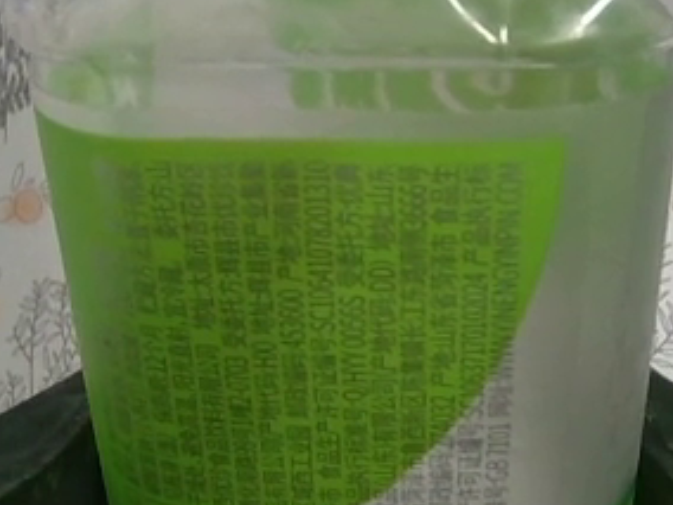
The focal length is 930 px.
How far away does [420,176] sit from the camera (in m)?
0.063

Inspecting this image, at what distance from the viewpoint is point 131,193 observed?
6.7 cm

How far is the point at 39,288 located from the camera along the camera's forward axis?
0.349 meters

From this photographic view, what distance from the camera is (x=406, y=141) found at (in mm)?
62

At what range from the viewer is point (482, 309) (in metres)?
0.067

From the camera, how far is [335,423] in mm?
72

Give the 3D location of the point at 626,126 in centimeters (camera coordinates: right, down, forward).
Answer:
(2.0, -0.9, 6.4)

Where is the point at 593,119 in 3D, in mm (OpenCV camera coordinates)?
(17, -9, 62)

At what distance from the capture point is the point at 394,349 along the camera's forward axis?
2.71 inches

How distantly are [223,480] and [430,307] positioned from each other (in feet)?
0.077

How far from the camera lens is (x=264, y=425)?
0.073 metres

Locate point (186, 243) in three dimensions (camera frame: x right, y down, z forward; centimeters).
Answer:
(-1.1, -0.1, 6.8)

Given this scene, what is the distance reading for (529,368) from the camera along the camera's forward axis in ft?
0.230

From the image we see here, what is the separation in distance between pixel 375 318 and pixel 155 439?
23mm

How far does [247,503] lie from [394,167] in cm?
3.2

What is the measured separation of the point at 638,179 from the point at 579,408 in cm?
1.9
